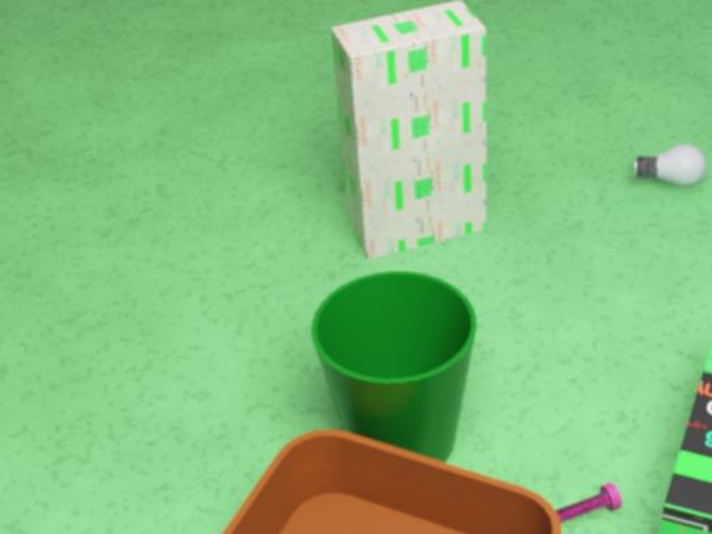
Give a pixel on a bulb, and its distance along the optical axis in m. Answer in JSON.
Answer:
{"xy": [672, 165], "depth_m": 0.892}

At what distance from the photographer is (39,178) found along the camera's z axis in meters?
0.977

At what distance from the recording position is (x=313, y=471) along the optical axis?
0.693 metres

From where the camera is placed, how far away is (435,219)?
2.844 ft

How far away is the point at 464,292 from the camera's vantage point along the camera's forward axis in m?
0.837

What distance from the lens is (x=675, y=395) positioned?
0.750 metres

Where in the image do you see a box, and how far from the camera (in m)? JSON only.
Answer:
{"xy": [412, 127], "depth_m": 0.813}

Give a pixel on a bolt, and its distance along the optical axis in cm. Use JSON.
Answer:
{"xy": [592, 503], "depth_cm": 67.8}

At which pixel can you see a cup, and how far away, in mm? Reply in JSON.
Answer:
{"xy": [397, 346], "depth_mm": 738}

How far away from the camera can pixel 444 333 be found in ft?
2.356
